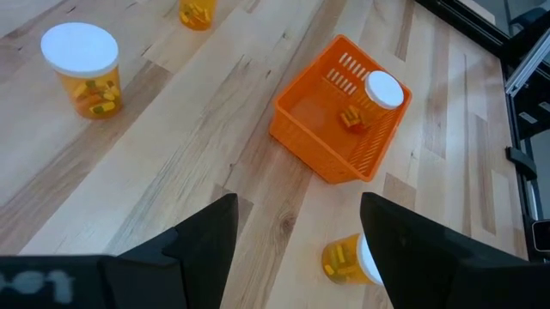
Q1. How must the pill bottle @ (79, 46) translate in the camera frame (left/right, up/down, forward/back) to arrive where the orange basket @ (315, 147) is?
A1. 17.2 centimeters right / 6.7 centimeters down / 6.4 centimeters forward

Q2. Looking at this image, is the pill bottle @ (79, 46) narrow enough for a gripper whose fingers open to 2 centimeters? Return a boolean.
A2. false

